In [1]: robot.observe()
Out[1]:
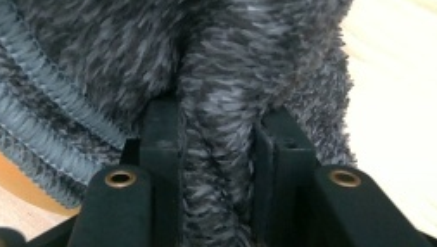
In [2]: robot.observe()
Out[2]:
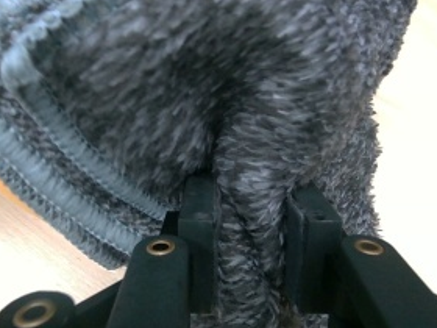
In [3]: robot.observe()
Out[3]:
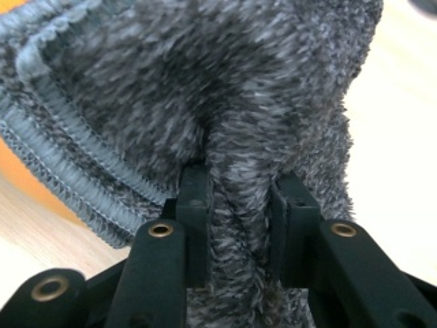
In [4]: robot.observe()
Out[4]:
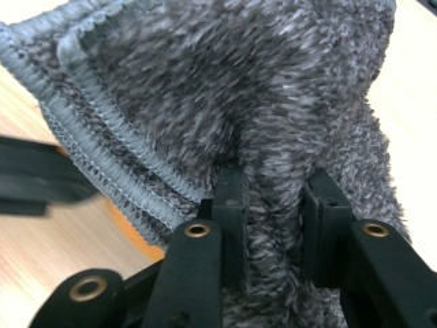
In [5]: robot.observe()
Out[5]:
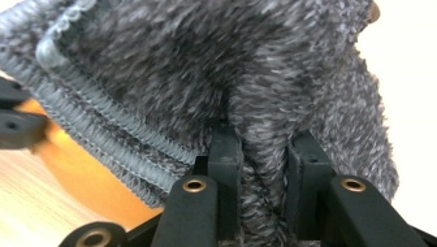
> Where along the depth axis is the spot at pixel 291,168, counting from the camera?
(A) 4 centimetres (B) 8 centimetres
(B)
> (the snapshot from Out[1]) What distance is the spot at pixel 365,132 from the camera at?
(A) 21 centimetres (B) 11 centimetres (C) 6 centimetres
(A)
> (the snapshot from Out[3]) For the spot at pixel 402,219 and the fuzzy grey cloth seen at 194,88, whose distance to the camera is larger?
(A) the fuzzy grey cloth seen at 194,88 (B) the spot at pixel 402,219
(B)
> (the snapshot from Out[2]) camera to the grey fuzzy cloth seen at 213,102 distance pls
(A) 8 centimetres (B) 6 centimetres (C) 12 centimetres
(A)
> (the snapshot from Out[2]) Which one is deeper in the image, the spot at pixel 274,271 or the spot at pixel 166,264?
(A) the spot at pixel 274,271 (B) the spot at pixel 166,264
(A)
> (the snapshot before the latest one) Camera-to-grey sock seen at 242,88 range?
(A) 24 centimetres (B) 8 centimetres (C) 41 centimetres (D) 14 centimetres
(B)
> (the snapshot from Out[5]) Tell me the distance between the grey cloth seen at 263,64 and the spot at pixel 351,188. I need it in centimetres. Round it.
4 centimetres
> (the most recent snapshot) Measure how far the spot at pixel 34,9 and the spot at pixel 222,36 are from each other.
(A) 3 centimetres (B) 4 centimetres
(B)
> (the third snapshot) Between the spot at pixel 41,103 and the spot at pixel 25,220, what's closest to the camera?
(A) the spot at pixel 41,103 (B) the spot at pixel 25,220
(A)
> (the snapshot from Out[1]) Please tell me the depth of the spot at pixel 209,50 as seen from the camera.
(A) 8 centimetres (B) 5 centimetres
(A)
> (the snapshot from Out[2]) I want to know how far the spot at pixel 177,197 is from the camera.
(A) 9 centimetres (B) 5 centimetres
(A)
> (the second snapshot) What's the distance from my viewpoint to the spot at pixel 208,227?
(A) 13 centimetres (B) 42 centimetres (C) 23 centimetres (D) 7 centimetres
(D)
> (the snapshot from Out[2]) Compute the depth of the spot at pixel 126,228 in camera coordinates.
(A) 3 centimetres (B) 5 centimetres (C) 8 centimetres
(C)
